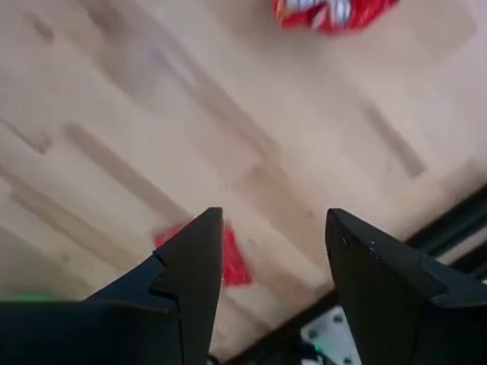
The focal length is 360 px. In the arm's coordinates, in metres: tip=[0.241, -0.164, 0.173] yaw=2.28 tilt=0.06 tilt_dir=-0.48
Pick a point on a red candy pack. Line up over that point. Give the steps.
Red candy pack: at (332, 2)
Going straight down, the gripper lands at: (277, 105)
Offset right in the image ≈ 0.033 m
Offset up in the image ≈ 0.071 m
Image right, in the arm's axes = (cos(yaw), sin(yaw)) = (cos(2.28), sin(2.28)) = (-0.651, 0.759)
Image up, in the arm's axes = (-sin(yaw), cos(yaw)) = (-0.759, -0.651)
Move = offset right · image right + offset up · image up = 0.033 · (-0.651, 0.759) + 0.071 · (-0.759, -0.651) = (-0.075, -0.021) m
Target = tip + move = (0.241, -0.164) + (-0.075, -0.021) = (0.166, -0.185) m
Length of the move = √((-0.075)² + (-0.021)²) = 0.078 m
Already lined up (within 0.02 m)? 0.078 ≥ 0.02, so no
